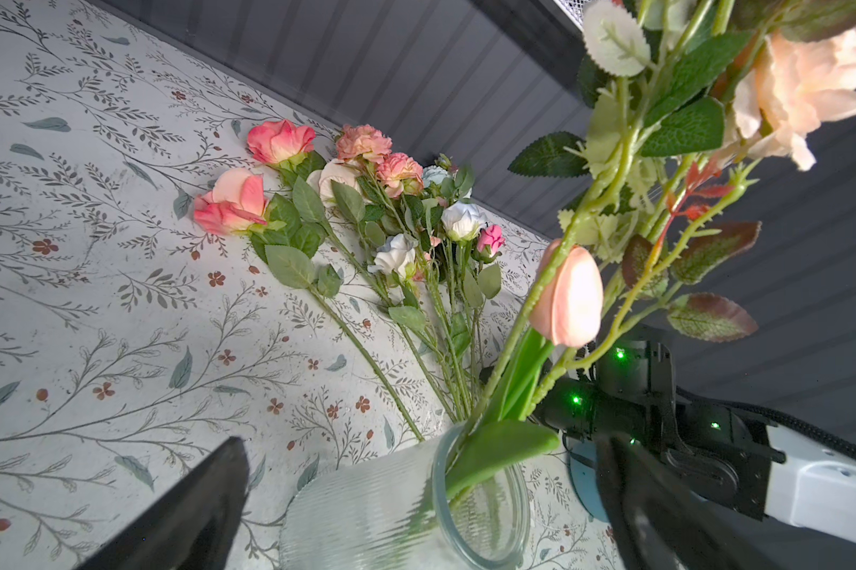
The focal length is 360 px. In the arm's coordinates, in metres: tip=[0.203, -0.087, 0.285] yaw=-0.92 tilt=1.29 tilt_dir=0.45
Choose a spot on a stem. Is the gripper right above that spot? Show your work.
Stem: at (319, 297)
Where the gripper would land: (202, 562)
Offset right in the image ≈ 0.036 m
Offset up in the image ≈ 0.226 m
Image right, in the arm's axes = (cos(yaw), sin(yaw)) = (cos(-0.92), sin(-0.92)) = (0.606, -0.796)
Image up, in the arm's axes = (-sin(yaw), cos(yaw)) = (0.796, 0.606)
Move = offset right × image right + offset up × image up = 0.036 × (0.606, -0.796) + 0.226 × (0.796, 0.606) = (0.202, 0.108) m
New position = tip + move = (0.203, -0.087) + (0.202, 0.108) = (0.405, 0.021) m
Distance to move = √(0.202² + 0.108²) = 0.229 m
Lined up (within 0.02 m)? 0.229 ≥ 0.02, so no
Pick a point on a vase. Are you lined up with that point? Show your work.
Vase: at (372, 515)
Where the gripper would land: (202, 562)
Offset right in the image ≈ 0.070 m
Offset up in the image ≈ 0.016 m
Image right, in the arm's axes = (cos(yaw), sin(yaw)) = (cos(-0.92), sin(-0.92)) = (0.606, -0.796)
Image up, in the arm's axes = (-sin(yaw), cos(yaw)) = (0.796, 0.606)
Move = offset right × image right + offset up × image up = 0.070 × (0.606, -0.796) + 0.016 × (0.796, 0.606) = (0.055, -0.046) m
New position = tip + move = (0.203, -0.087) + (0.055, -0.046) = (0.258, -0.133) m
Distance to move = √(0.055² + (-0.046)²) = 0.072 m
Lined up (within 0.02 m)? 0.072 ≥ 0.02, so no
